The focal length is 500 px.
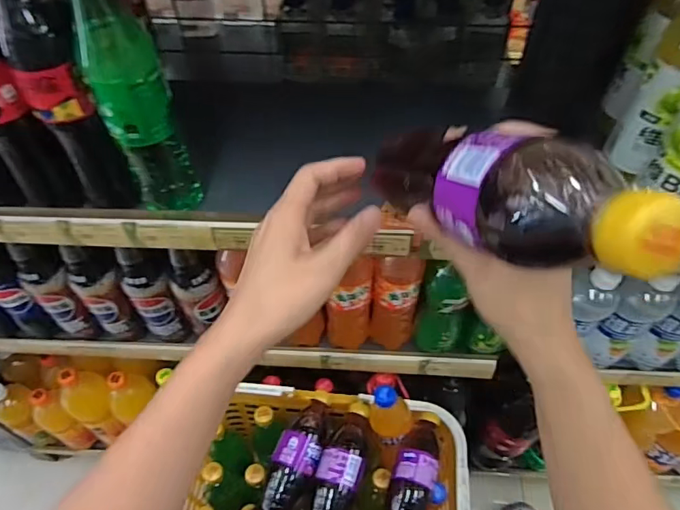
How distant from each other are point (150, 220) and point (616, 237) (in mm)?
463

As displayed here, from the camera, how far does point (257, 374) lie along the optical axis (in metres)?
0.85

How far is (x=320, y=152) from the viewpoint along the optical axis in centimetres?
79.4

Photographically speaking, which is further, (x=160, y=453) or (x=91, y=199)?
(x=91, y=199)

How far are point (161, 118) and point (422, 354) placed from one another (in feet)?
1.55

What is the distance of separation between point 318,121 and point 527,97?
292 millimetres

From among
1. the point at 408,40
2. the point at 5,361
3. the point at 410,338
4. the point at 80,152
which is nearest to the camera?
the point at 80,152

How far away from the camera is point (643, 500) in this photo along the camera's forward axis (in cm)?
27.7

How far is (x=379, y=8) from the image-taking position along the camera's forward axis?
712 mm

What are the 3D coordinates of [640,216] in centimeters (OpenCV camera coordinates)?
(10.1, -1.2, 17.3)

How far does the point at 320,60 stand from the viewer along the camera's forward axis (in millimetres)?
728

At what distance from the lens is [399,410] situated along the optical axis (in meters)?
0.70

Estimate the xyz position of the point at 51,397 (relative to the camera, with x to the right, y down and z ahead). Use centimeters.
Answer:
(-53.3, 26.6, 88.9)

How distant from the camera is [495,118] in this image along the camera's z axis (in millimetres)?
757

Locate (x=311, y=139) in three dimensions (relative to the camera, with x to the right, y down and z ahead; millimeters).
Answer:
(-45, -167, 787)

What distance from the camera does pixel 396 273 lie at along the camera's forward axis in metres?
0.61

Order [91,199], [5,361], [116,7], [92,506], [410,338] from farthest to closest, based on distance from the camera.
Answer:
[5,361]
[410,338]
[91,199]
[116,7]
[92,506]

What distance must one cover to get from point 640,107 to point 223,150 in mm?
524

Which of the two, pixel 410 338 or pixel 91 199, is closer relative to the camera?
pixel 91 199

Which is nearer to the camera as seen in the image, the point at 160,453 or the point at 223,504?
the point at 160,453

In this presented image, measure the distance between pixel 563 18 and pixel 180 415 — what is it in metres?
0.60

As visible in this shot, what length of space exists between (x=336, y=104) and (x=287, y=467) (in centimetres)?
52.3

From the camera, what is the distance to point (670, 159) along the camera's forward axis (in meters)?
0.46
